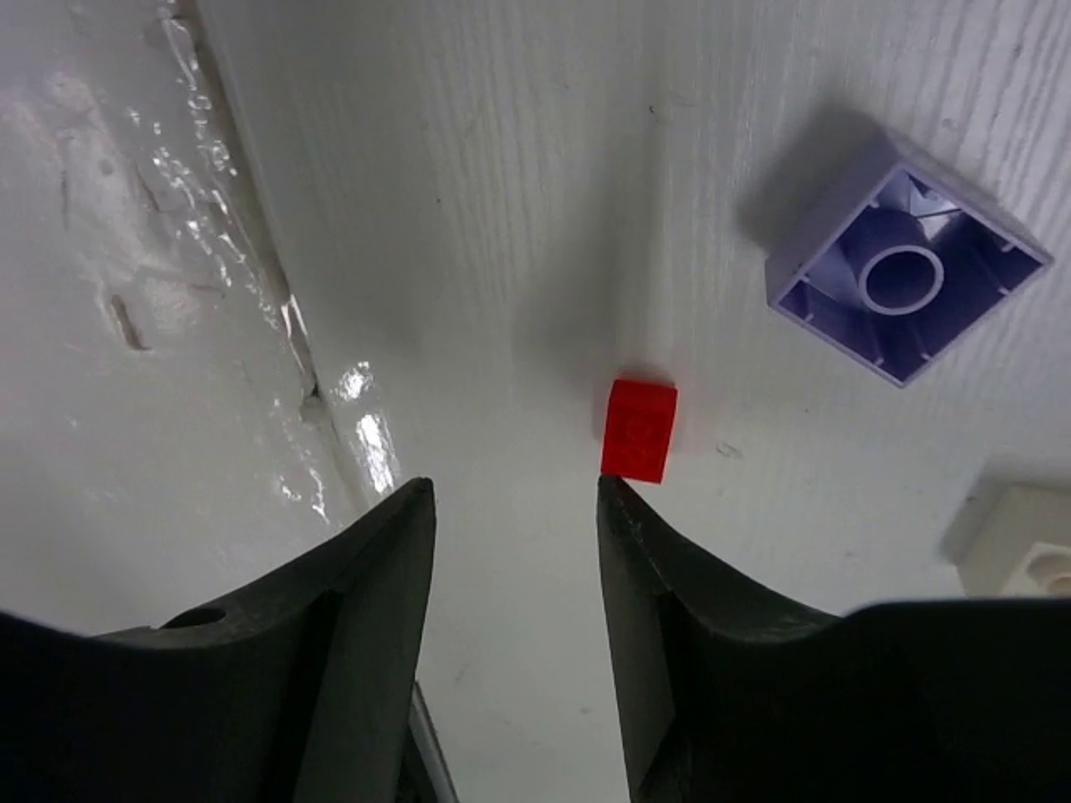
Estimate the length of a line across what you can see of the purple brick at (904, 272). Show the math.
True size ≈ 3.4 cm
Edges: (821, 200), (968, 328)
Size in the image = √((968 − 821)² + (328 − 200)²) = 195 px
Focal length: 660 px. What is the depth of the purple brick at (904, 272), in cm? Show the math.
Depth = focal length × true size / size in the image = 660 × 3.4 / 195 = 11.5 cm
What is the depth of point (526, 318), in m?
0.16
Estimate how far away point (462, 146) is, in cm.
13.9
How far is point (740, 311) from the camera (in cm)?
14.7
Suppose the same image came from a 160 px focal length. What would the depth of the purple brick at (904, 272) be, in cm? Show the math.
Depth = focal length × true size / size in the image = 160 × 3.4 / 195 = 2.8 cm
